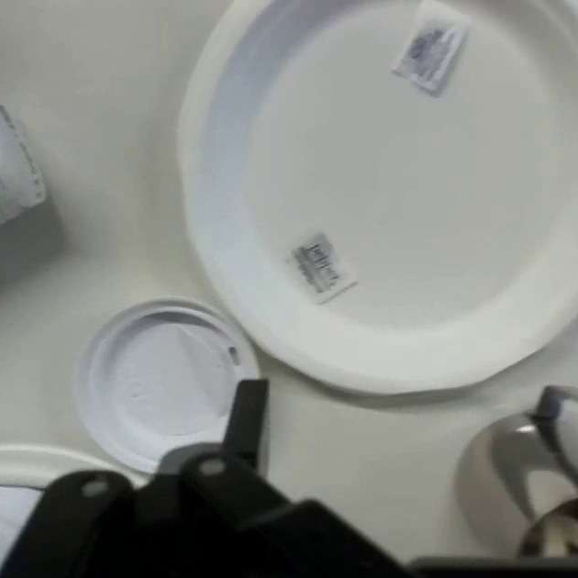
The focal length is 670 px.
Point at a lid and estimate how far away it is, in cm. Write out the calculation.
Position in the image: (167, 361)
Edge pixels: (116, 457), (205, 307)
Span in the image = √((205 - 116)² + (457 - 307)²) = 174 px
Real span ≈ 9.4 cm
Distance = focal length · real span / span in the image = 670 · 9.4 / 174 = 36.2 cm
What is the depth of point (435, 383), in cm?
35.5
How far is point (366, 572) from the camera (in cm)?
8.5
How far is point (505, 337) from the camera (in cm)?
35.3
